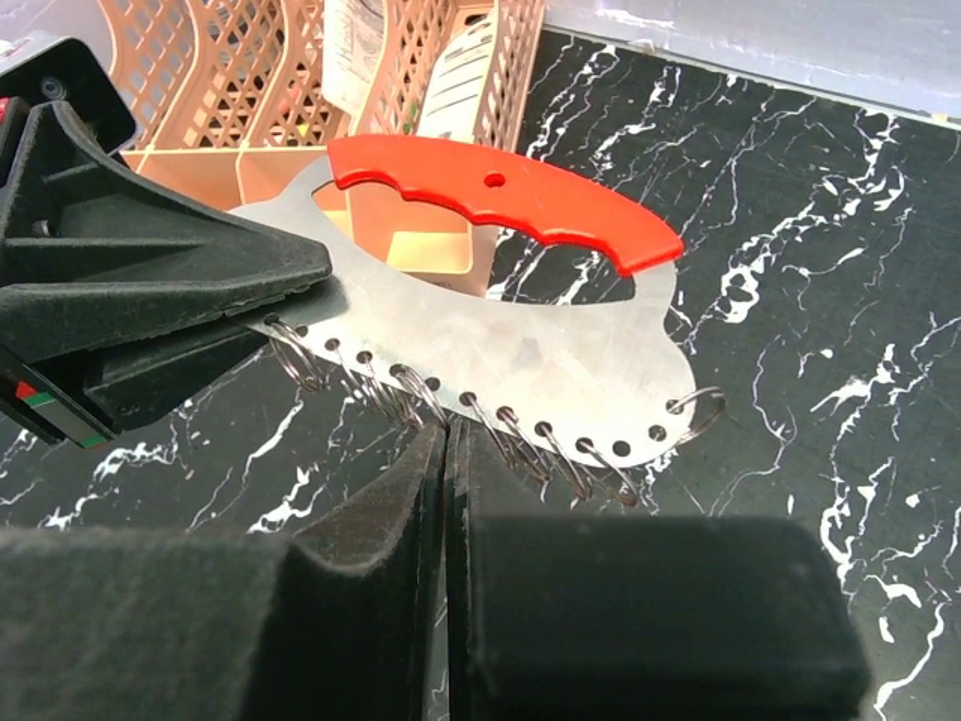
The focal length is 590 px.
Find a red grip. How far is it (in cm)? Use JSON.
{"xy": [491, 187], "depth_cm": 18.3}
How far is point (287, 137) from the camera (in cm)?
44.7
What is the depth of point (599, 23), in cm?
51.0
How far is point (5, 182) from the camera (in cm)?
16.1
